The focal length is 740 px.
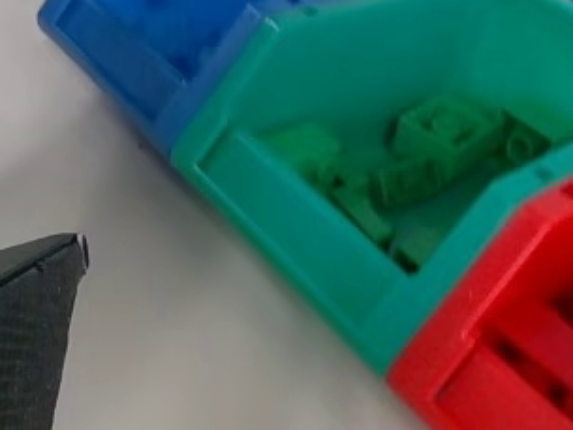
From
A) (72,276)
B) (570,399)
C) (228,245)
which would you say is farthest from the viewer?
(228,245)

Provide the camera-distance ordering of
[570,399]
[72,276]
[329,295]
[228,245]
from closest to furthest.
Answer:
[72,276] → [570,399] → [329,295] → [228,245]

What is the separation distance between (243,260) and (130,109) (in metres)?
0.074

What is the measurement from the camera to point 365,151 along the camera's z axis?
322 millimetres

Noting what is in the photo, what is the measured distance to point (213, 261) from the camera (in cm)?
27.5

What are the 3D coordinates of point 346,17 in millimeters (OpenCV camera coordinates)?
(22, -74, 275)

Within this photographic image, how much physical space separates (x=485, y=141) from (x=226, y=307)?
13.6cm

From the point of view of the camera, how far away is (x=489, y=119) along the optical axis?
0.326 meters

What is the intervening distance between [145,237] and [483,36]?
0.173m

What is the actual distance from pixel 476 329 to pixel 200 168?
115 mm

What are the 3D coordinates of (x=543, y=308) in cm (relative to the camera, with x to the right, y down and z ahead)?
(7.3, 2.7, 21.1)

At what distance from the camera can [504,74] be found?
32.6 cm

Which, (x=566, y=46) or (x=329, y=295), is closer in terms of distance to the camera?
(x=329, y=295)

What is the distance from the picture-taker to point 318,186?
0.910ft

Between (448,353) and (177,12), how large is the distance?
0.232m

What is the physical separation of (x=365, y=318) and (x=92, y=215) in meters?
0.122

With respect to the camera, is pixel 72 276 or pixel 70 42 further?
pixel 70 42

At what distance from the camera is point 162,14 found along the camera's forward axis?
0.359 metres

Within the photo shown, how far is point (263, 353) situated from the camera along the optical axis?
9.74 inches

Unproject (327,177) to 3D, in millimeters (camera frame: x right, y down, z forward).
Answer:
(16, -14, 279)

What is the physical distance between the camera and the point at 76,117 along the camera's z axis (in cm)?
33.5

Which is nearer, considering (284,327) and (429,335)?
(429,335)

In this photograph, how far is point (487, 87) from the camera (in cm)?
33.4
